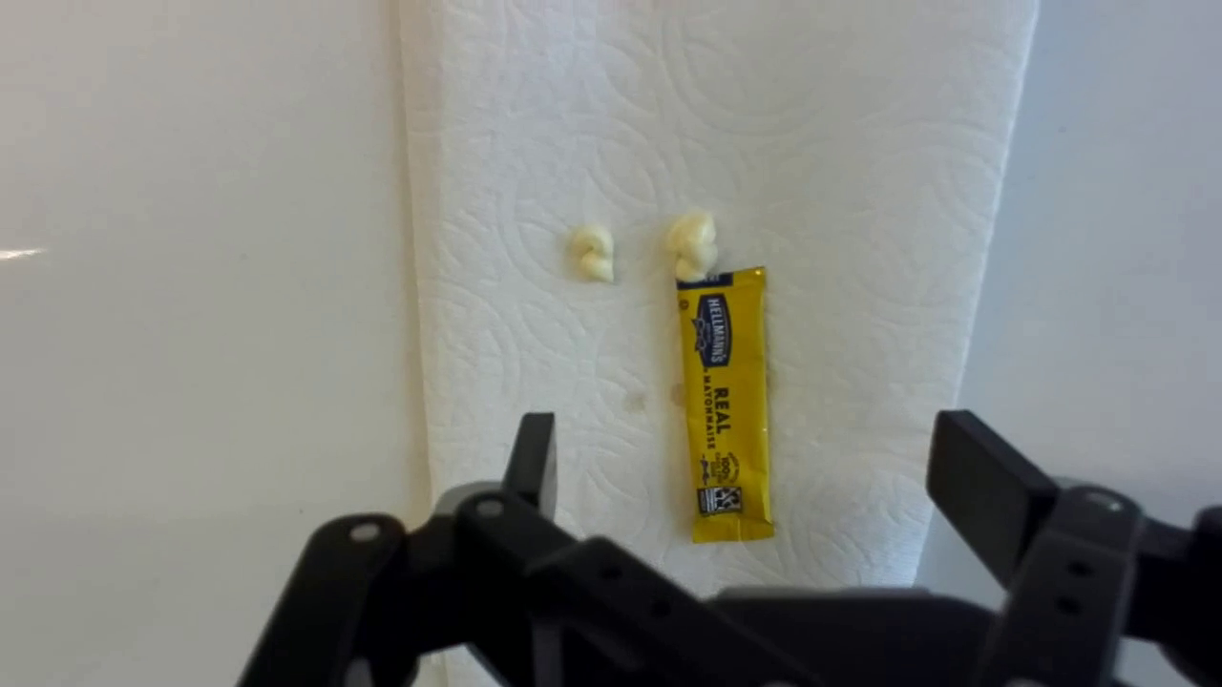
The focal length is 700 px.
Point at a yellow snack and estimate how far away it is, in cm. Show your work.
Pixel: (727, 409)
Edge pixels: (683, 406), (767, 404)
Size in pixels = √((767 − 683)² + (406 − 404)²) = 84 px
Real size ≈ 2.9 cm
Distance = focal length × real size ÷ size in pixels = 700 × 2.9 ÷ 84 = 24.2 cm
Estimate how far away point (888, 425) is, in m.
0.235
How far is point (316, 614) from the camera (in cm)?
9.0
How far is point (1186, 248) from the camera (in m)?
0.217
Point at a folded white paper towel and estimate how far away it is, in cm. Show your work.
Pixel: (535, 143)
Edge pixels: (418, 297), (979, 297)
Size in pixels = 979 − 418 = 561 px
Real size ≈ 17.7 cm
Distance = focal length × real size ÷ size in pixels = 700 × 17.7 ÷ 561 = 22.1 cm
